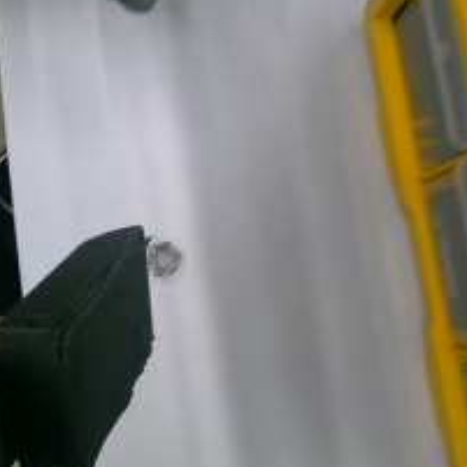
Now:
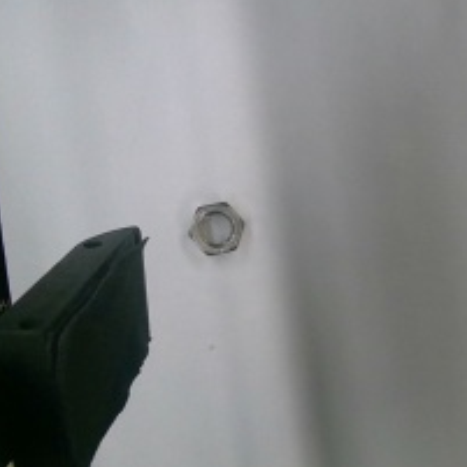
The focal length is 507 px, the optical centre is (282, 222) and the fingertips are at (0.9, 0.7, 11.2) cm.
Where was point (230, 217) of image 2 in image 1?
[171, 251]
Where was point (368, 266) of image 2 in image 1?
[265, 284]
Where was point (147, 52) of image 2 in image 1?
[119, 144]
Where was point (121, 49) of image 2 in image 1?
[102, 143]
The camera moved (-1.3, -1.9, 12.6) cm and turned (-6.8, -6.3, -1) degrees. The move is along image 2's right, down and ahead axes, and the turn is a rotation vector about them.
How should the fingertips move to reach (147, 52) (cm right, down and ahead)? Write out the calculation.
In image 1: (119, 144)
Lens distortion: small
Corrected for the turn = (119, 144) rotated by (6.8, 6.3, 1) degrees = (177, 82)
Parallax in x = 177 - 147 = 30 px
Pixels from centre = 177 - 282 = -105 px
Depth = (focal length * move right - pixels from centre * move ahead) / parallax = (507 * (-1.3) - (-105) * 12.6) / 30 = (-659.1 - (-1323)) / 30 = 663.9 / 30 = 22.1 cm
Right of the camera = (x - centre x) * depth / focal length = (147 - 282) * 22.1 / 507 = -5.9 cm
Down from the camera = (y - centre y) * depth / focal length = (52 - 222) * 22.1 / 507 = -7.4 cm
Offset = (right, down, depth) - fingertips = (-5.9, -7.4, 22.1) - (0.9, 0.7, 11.2) = (-6.8, -8.1, 10.9) cm
Between the fingers? no
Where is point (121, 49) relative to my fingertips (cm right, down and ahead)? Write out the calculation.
In image 1: (102, 143)
Lens distortion: small
Corrected for the turn = (102, 143) rotated by (6.8, 6.3, 1) degrees = (161, 81)
Parallax in x = 161 - 121 = 40 px
Pixels from centre = 161 - 282 = -121 px
Depth = (focal length * move right - pixels from centre * move ahead) / parallax = (507 * (-1.3) - (-121) * 12.6) / 40 = (-659.1 - (-1524.6)) / 40 = 865.5 / 40 = 21.6 cm
Right of the camera = (x - centre x) * depth / focal length = (121 - 282) * 21.6 / 507 = -6.9 cm
Down from the camera = (y - centre y) * depth / focal length = (49 - 222) * 21.6 / 507 = -7.4 cm
Offset = (right, down, depth) - fingertips = (-6.9, -7.4, 21.6) - (0.9, 0.7, 11.2) = (-7.8, -8.1, 10.4) cm
Between the fingers? no
